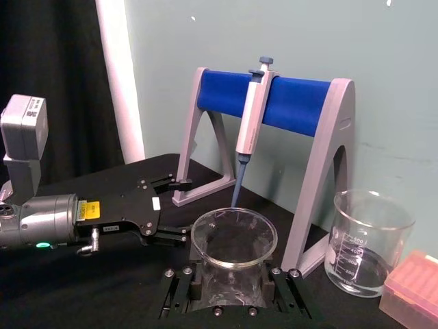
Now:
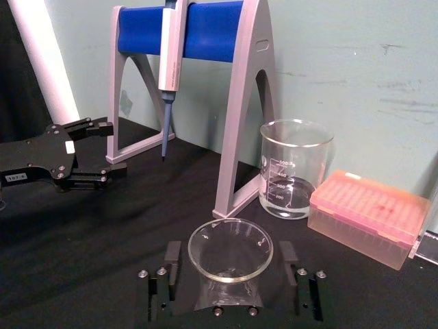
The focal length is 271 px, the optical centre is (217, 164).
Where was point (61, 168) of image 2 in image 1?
[149, 224]
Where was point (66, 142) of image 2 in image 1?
[153, 198]
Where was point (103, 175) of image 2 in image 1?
[184, 234]
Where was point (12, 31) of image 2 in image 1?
[102, 74]
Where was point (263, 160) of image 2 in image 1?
[334, 231]
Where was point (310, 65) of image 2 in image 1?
[390, 139]
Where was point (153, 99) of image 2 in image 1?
[220, 147]
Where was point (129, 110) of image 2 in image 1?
[193, 150]
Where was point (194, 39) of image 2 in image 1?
[275, 108]
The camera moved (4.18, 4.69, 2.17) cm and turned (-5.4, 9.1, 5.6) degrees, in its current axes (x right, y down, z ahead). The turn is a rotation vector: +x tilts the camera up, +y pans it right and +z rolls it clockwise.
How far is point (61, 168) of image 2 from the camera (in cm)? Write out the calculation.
Same point in image 1: (149, 224)
Lens distortion: small
Corrected for the turn = (149, 224) rotated by (5.4, -9.1, -5.6) degrees = (108, 209)
Shift in x = 108 - 61 = 47 px
Pixels from centre = 108 - 217 = -109 px
Depth = (focal length * move right - pixels from centre * move ahead) / shift = (271 * 4.18 - (-109) * 2.17) / 47 = (1132.78 - (-236.53)) / 47 = 1369.31 / 47 = 29.1 cm
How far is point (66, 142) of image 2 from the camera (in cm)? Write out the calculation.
Same point in image 1: (153, 198)
Lens distortion: small
Corrected for the turn = (153, 198) rotated by (5.4, -9.1, -5.6) degrees = (109, 182)
Shift in x = 109 - 66 = 43 px
Pixels from centre = 109 - 217 = -108 px
Depth = (focal length * move right - pixels from centre * move ahead) / shift = (271 * 4.18 - (-108) * 2.17) / 43 = (1132.78 - (-234.36)) / 43 = 1367.14 / 43 = 31.8 cm
